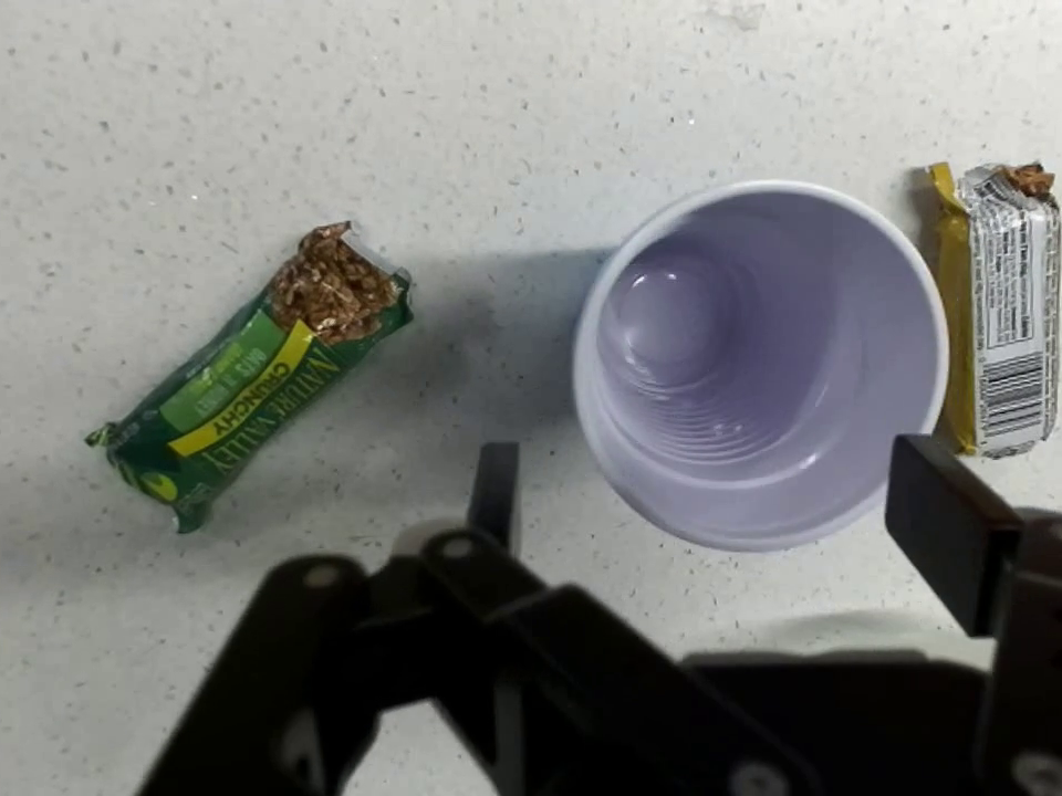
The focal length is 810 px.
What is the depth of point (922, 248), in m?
0.326
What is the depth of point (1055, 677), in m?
0.086
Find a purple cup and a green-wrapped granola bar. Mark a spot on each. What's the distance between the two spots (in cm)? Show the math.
Purple cup: at (771, 344), depth ≈ 28.7 cm
Green-wrapped granola bar: at (246, 387), depth ≈ 28.0 cm
Gap across the image ≈ 18.4 cm
Depth gap = 28.7 - 28.0 = 0.7 cm
Total distance = √(gap across the image² + depth gap²) = √(18.4² + 0.7²) = 18.4 cm
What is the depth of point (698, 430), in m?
0.291
